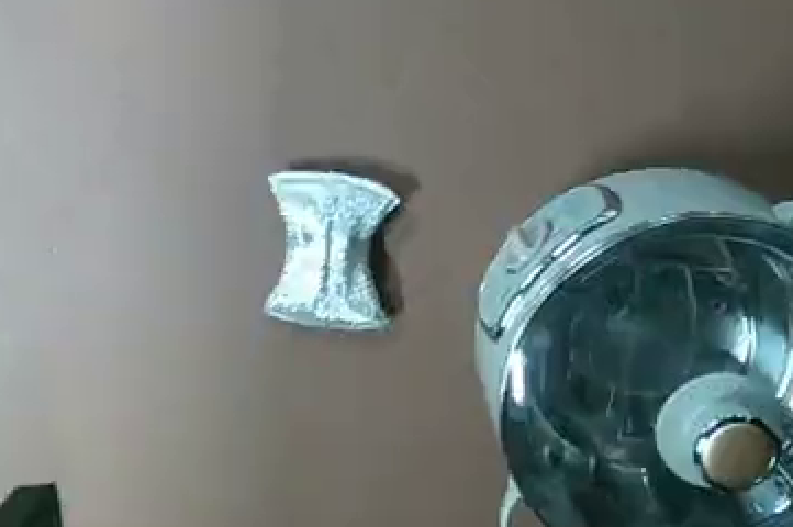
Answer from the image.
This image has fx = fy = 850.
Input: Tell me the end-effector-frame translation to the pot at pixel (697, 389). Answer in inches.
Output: 7.4 in right, 3.5 in down, 11.9 in forward
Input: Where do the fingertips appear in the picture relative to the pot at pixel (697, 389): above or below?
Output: Below
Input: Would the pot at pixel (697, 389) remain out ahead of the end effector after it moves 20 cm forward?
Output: Yes
